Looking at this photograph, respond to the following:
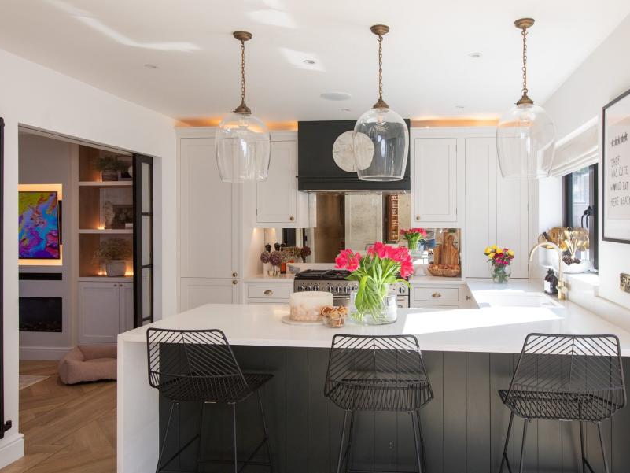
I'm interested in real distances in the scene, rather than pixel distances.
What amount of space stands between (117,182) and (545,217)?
14.2 ft

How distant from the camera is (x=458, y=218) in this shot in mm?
5563

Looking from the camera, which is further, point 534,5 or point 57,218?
point 57,218

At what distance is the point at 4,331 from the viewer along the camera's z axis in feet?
11.1

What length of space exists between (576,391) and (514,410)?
261 millimetres

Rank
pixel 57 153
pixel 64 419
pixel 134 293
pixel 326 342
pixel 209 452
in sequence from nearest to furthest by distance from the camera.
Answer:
pixel 326 342 → pixel 209 452 → pixel 64 419 → pixel 134 293 → pixel 57 153

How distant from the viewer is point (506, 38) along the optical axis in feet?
10.6

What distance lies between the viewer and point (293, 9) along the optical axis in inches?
110

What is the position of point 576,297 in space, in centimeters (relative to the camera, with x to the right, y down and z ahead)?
(176, 41, 390)

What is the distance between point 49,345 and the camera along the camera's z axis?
6.08 meters

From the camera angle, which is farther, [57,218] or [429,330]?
[57,218]

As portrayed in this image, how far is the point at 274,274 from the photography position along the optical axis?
594cm

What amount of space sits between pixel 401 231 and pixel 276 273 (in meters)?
1.37

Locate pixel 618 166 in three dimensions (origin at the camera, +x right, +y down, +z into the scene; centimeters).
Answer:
(158, -37, 303)

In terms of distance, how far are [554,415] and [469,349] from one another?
420 millimetres

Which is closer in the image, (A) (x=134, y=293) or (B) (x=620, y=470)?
(B) (x=620, y=470)

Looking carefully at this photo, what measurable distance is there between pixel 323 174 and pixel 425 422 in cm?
309

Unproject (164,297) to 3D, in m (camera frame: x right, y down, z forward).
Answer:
(-1.46, 0.59, 5.46)

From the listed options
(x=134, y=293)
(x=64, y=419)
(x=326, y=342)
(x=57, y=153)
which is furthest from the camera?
(x=57, y=153)

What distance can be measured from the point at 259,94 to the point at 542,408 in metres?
3.09

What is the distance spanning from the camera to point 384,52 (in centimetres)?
347

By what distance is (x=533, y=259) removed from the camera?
5352mm

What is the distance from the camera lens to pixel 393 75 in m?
3.99
